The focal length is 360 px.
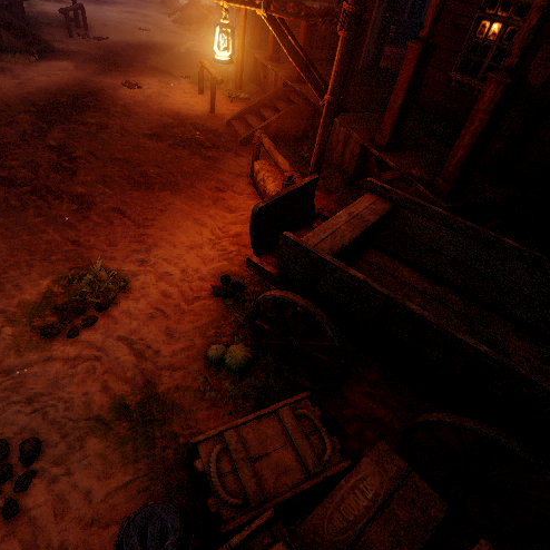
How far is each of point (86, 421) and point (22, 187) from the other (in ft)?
14.6

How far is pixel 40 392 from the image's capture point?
338cm

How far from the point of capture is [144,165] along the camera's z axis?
687 centimetres

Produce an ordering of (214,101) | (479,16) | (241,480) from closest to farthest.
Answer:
(241,480)
(479,16)
(214,101)

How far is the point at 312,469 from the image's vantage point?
2.67 m

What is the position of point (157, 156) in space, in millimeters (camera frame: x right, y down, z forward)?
(-2424, -2442, 7193)

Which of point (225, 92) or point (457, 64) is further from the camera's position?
point (225, 92)

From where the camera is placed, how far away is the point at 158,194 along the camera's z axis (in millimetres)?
6183

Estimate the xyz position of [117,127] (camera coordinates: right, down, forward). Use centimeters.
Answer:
(-361, -338, 796)

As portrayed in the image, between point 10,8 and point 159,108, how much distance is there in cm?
864

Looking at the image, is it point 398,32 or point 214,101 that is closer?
point 214,101

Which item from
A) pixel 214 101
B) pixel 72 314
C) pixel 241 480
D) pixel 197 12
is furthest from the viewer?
pixel 197 12

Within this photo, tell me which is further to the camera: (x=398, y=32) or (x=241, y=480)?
(x=398, y=32)

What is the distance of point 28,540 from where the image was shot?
2.61m

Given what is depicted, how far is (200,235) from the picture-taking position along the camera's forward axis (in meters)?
5.49

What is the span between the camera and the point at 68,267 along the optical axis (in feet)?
15.1

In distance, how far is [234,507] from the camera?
2.41m

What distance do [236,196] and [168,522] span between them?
17.1 ft

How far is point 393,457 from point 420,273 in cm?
200

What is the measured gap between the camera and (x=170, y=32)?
16.3m

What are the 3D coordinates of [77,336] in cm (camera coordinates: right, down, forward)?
(-218, 67, 387)

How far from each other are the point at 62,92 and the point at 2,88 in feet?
4.55

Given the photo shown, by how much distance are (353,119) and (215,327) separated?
562cm
